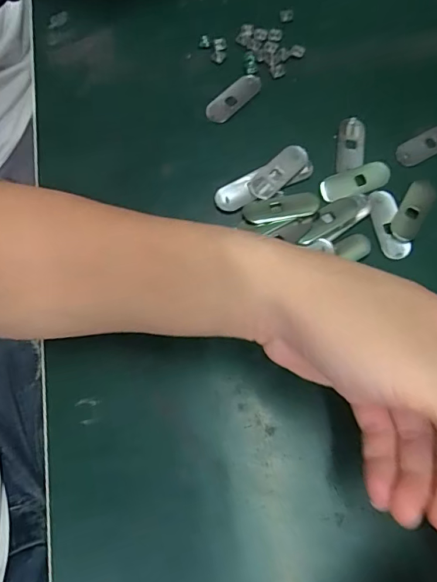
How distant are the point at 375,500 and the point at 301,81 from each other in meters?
0.292

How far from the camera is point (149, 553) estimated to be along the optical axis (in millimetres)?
249

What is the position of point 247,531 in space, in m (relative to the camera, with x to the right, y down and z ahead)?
(0.016, 0.132, 0.252)

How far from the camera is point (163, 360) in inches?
11.08

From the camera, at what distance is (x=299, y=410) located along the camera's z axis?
0.910 feet

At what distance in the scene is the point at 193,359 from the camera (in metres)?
0.282

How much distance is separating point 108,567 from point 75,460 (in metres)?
0.058

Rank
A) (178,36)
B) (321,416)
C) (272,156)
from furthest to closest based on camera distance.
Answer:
1. (178,36)
2. (272,156)
3. (321,416)

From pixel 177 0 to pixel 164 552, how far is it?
39.7cm

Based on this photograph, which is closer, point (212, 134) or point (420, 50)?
point (212, 134)

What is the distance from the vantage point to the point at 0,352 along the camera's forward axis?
1.470 ft

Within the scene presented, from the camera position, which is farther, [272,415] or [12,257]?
[272,415]

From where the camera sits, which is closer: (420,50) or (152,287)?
(152,287)

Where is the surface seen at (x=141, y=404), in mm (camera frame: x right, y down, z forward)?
(-46, 68, 275)

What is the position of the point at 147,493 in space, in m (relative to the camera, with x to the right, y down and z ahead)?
(-0.040, 0.114, 0.259)

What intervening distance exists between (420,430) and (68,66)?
1.129ft

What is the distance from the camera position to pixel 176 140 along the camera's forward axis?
1.099 feet

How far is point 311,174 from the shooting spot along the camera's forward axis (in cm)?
32.3

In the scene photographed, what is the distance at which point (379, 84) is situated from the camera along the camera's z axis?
35.3cm

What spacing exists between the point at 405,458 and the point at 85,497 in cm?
17.0

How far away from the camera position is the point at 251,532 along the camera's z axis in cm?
25.2

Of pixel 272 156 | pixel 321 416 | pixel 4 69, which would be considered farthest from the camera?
pixel 4 69

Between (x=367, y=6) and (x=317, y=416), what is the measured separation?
1.090ft
